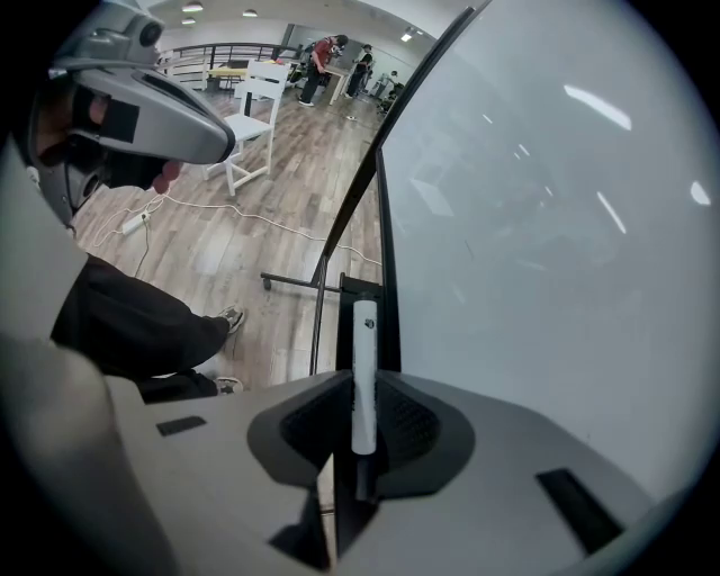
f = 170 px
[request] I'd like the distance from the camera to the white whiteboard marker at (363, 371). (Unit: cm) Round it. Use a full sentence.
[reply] Measured from the camera, the white whiteboard marker at (363, 371) is 11 cm away.
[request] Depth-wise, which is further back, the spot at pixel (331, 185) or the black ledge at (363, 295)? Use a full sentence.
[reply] Comparing how far the spot at pixel (331, 185) and the black ledge at (363, 295) are from the camera, the farther is the spot at pixel (331, 185).
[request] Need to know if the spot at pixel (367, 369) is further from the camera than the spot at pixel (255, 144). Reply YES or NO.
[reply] NO
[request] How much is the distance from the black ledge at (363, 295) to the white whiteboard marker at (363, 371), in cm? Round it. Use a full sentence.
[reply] distance from the black ledge at (363, 295) to the white whiteboard marker at (363, 371) is roughly 5 cm
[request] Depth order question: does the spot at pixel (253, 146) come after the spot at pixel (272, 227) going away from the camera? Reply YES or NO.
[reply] YES
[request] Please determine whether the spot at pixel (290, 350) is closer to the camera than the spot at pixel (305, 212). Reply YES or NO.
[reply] YES
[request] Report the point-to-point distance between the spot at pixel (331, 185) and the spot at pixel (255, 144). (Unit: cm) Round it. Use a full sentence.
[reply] The 3D distance between the spot at pixel (331, 185) and the spot at pixel (255, 144) comes to 96 cm.
